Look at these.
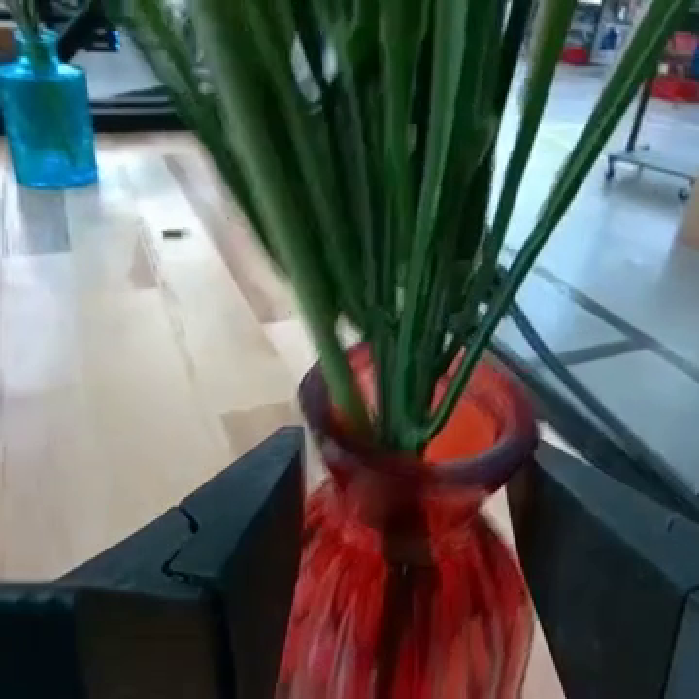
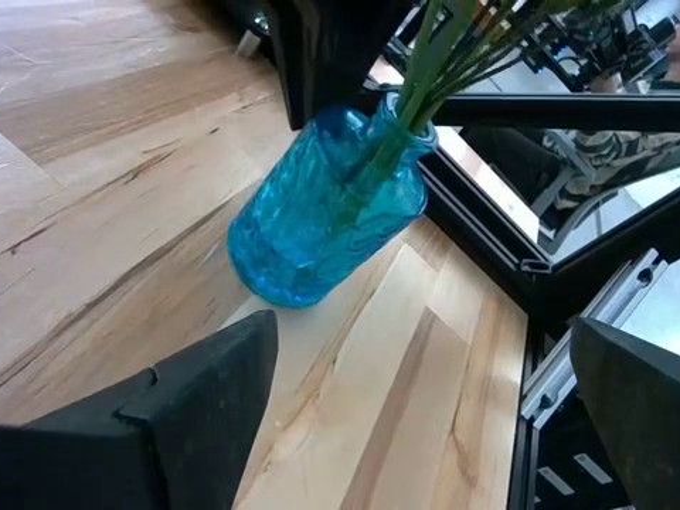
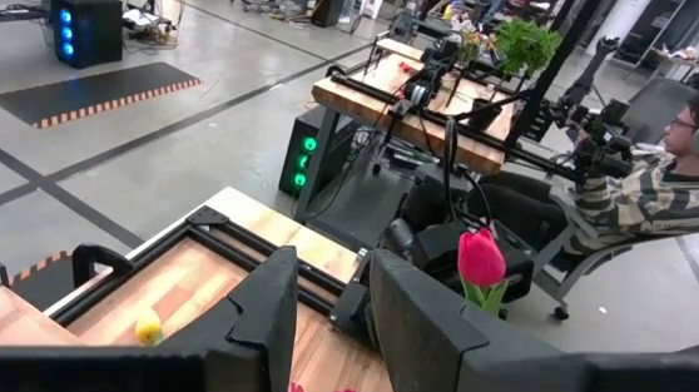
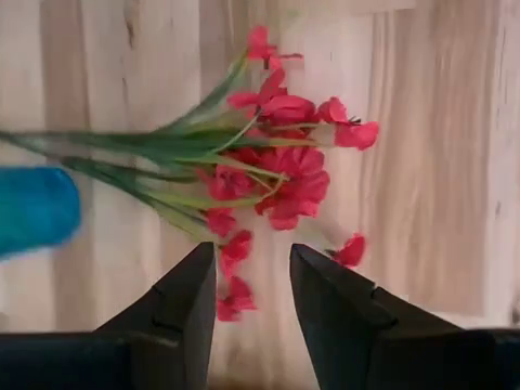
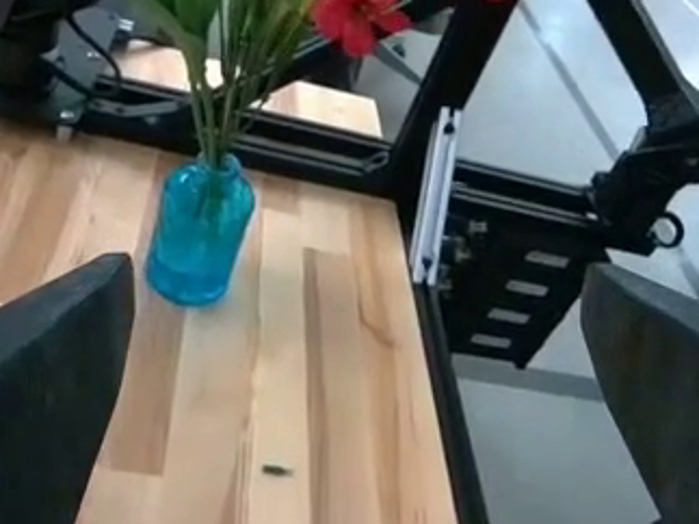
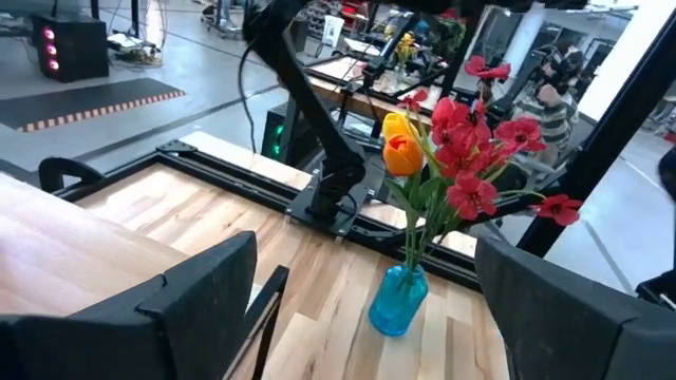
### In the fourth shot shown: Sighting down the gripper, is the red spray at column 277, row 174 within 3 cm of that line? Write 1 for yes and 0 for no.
1

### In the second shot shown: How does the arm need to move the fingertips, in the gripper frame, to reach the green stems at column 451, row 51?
About 1.1 cm to the right, 6.9 cm up and 7.6 cm forward.

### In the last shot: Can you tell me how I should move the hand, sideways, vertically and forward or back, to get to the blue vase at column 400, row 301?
It's 7.2 cm to the right, 24.5 cm down and 29.3 cm forward.

